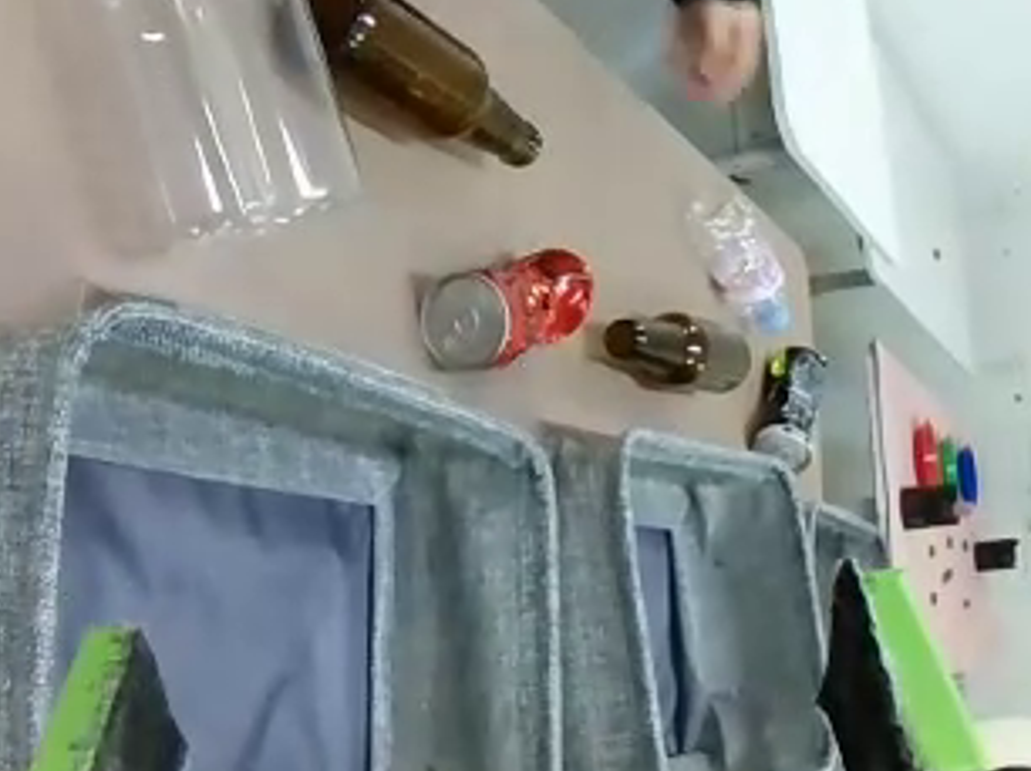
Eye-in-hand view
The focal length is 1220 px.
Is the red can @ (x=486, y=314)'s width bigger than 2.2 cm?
yes
